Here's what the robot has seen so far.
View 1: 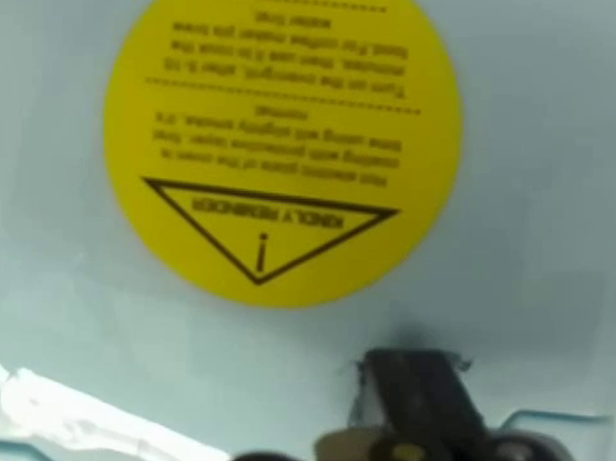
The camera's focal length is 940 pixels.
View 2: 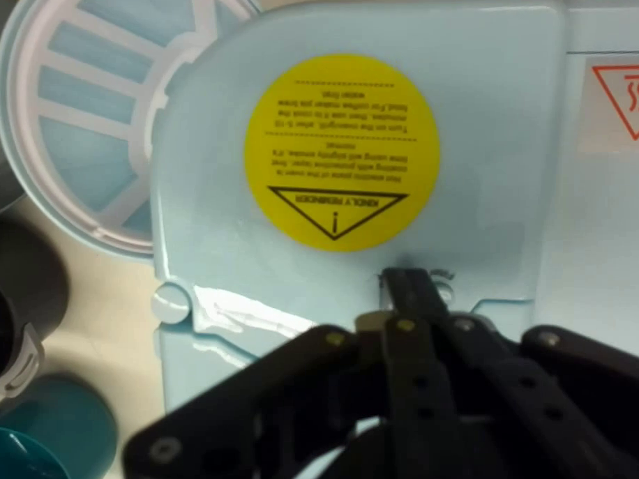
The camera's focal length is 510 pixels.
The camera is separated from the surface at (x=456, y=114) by 0.166m.
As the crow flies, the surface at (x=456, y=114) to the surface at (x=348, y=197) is 0.044m.
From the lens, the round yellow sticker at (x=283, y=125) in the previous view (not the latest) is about 0.173m away.
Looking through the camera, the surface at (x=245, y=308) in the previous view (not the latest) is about 0.179m away.
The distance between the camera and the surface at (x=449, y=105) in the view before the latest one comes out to 0.172m.
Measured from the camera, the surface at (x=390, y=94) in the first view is 0.172m away.
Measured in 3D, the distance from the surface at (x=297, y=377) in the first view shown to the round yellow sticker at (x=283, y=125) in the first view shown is 0.049m.
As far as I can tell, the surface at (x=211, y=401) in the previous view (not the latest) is 0.183m from the camera.
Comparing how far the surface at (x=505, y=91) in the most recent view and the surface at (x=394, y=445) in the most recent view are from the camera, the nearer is the surface at (x=394, y=445) in the most recent view.
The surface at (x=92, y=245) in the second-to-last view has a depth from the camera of 0.177m.
